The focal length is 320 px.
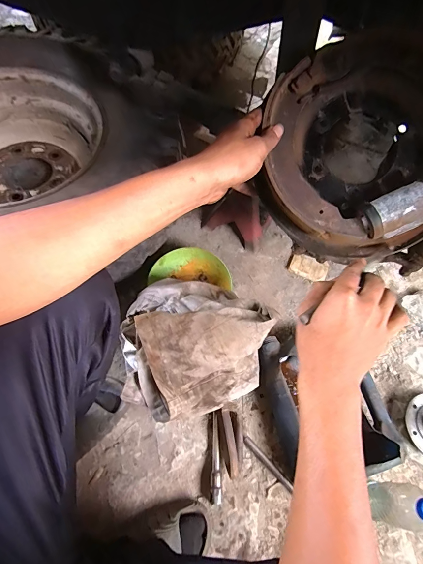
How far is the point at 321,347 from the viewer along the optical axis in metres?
0.298

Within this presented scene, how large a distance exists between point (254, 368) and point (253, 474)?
0.710ft

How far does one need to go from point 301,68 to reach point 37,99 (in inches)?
32.75

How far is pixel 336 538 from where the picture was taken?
0.222 meters

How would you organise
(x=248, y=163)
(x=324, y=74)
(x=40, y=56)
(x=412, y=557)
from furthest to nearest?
(x=40, y=56)
(x=412, y=557)
(x=324, y=74)
(x=248, y=163)

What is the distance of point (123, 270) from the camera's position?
2.447ft

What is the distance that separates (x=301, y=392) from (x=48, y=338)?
0.250m

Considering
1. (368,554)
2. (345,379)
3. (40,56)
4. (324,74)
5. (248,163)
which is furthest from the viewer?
(40,56)

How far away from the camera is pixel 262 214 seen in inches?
36.67

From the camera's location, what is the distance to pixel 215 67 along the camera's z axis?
1.212 m

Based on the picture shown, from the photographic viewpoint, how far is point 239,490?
626mm

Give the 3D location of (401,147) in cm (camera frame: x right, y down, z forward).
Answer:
(23.9, -16.8, 39.1)

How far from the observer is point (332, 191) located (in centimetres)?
41.1

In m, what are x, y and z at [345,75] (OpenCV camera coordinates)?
(0.160, -0.244, 0.378)

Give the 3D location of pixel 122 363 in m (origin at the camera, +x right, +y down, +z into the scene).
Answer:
(-0.202, 0.187, 0.745)

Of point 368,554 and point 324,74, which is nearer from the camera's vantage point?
point 368,554

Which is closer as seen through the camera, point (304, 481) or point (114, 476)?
point (304, 481)

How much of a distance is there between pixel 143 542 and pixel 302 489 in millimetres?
414

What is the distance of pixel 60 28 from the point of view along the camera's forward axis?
945 mm

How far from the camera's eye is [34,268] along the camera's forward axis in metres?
0.279

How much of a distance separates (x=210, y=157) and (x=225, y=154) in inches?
0.62

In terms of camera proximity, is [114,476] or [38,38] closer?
[114,476]

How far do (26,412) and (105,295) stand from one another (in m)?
0.139
